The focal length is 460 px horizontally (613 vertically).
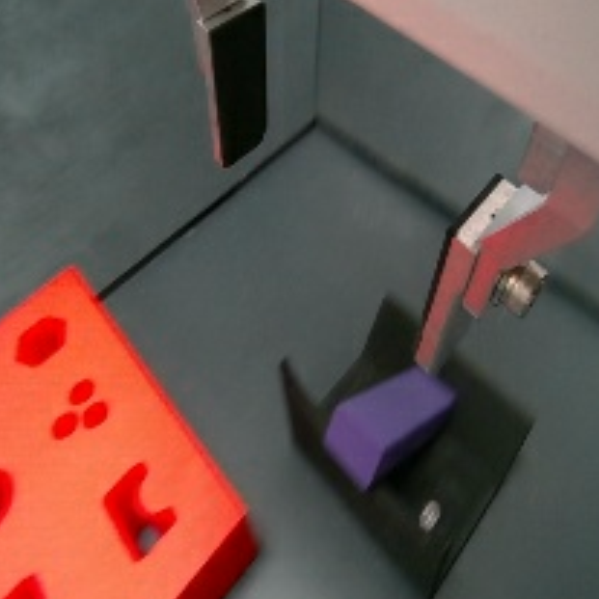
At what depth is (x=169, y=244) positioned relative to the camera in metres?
0.450

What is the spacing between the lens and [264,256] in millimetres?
428

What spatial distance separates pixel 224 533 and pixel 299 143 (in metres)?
0.353

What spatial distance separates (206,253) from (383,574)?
0.269 metres

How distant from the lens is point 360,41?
0.489 metres

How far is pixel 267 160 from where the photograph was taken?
495 millimetres

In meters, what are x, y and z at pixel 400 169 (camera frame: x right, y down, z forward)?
(0.101, -0.097, 0.455)

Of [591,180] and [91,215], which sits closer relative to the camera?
[591,180]

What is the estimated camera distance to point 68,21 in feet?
1.338

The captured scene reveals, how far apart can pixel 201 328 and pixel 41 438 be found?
0.139m

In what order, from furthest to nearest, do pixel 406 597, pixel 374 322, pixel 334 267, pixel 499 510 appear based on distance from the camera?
1. pixel 334 267
2. pixel 374 322
3. pixel 499 510
4. pixel 406 597

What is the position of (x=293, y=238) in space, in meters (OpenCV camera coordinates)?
(-0.006, -0.043, 0.436)

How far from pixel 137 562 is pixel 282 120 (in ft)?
1.207

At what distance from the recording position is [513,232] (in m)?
0.132

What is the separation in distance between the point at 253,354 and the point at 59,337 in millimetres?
151

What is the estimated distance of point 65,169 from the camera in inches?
15.89

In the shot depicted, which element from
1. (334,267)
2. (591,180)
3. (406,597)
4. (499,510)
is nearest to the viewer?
(591,180)

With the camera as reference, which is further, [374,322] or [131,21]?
[131,21]

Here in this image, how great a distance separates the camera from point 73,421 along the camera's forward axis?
0.989 feet

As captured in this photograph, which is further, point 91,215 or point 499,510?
point 91,215

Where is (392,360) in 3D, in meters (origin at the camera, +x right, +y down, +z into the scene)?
(0.069, 0.034, 0.338)

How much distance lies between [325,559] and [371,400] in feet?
0.286

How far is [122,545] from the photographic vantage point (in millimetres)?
250
